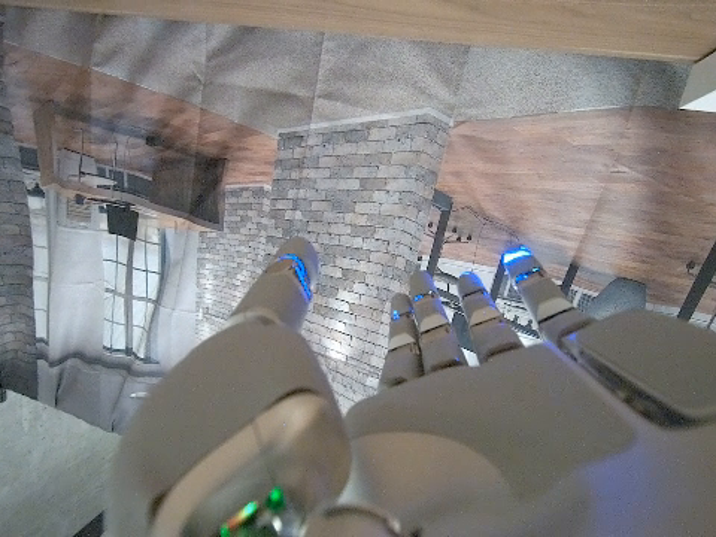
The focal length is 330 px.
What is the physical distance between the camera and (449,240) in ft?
1.746

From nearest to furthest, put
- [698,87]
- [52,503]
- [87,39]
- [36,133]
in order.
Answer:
[698,87]
[87,39]
[36,133]
[52,503]

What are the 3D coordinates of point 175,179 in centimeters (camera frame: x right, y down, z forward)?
(-34.8, -15.4, 63.8)

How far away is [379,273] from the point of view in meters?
0.568

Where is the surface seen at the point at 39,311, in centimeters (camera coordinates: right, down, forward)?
(-75.7, 9.4, 78.5)

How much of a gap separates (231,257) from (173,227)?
0.137 m

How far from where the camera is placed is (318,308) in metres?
0.604

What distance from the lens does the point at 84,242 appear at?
2.310ft

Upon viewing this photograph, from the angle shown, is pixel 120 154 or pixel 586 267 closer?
pixel 586 267

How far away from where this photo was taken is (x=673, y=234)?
459 millimetres

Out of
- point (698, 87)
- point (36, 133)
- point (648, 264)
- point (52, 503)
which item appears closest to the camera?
point (698, 87)

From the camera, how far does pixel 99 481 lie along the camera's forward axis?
125.2cm

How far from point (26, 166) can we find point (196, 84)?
0.464 m

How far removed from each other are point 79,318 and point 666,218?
1113 mm

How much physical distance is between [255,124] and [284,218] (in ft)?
0.498

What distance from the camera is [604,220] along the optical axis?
466 millimetres

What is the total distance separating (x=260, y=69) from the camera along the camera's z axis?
56.2 cm

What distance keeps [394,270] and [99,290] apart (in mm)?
660

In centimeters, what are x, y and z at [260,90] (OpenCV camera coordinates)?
(-16.4, -27.3, 56.7)

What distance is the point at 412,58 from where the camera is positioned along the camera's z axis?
0.504m

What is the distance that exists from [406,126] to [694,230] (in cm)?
42.5

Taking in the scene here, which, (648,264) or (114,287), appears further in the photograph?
(114,287)

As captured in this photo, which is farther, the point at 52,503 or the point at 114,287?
the point at 52,503
